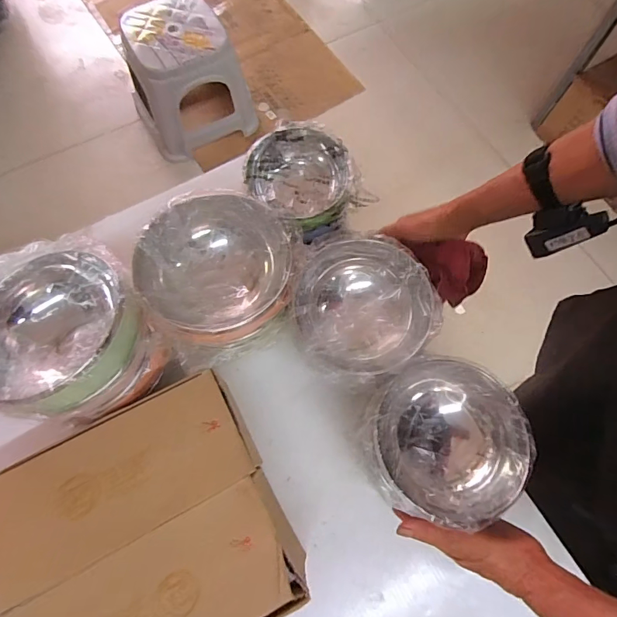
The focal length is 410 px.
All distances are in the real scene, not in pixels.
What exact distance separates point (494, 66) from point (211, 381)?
149.6 centimetres

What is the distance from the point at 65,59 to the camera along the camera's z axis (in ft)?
4.522

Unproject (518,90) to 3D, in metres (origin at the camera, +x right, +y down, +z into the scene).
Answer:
(0.707, -0.732, 1.368)

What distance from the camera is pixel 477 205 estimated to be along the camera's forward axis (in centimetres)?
46.8

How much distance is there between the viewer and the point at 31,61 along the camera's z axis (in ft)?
4.828

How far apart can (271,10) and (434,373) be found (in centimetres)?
163.7

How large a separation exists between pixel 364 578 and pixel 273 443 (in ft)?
0.650

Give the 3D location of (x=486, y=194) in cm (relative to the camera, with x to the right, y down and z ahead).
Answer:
(20.0, -12.8, 45.6)

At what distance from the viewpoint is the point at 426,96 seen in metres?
1.412

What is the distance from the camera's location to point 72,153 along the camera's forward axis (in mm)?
1199

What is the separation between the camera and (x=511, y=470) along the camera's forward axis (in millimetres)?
401

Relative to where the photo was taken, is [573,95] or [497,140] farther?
[497,140]

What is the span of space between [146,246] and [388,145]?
1.167 m

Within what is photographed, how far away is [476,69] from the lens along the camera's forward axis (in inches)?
54.97

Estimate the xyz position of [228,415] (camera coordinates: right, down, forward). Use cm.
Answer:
(-8.7, 11.7, 44.3)

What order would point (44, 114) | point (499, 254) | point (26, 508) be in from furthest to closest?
1. point (44, 114)
2. point (499, 254)
3. point (26, 508)

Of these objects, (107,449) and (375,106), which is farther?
(375,106)

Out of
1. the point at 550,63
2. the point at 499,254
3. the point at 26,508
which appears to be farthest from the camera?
the point at 550,63

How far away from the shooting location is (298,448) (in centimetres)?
54.4

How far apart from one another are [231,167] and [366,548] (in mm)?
615

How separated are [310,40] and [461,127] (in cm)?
63.9

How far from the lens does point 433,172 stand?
4.488 feet

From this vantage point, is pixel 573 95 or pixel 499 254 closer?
pixel 499 254
